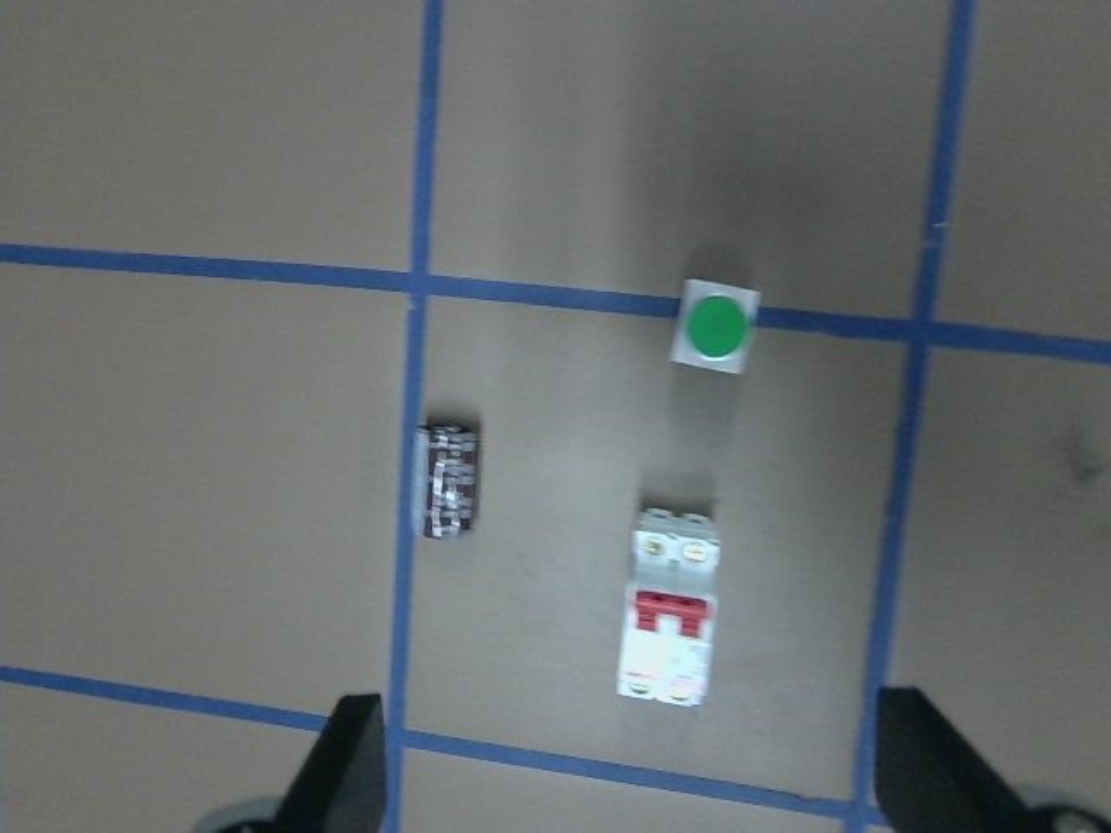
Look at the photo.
Of the two objects, the green-capped push button and the white breaker, the one with the shorter real length is the green-capped push button.
Along the image's vertical axis, the white breaker is displaced from the green-capped push button in this direction: down.
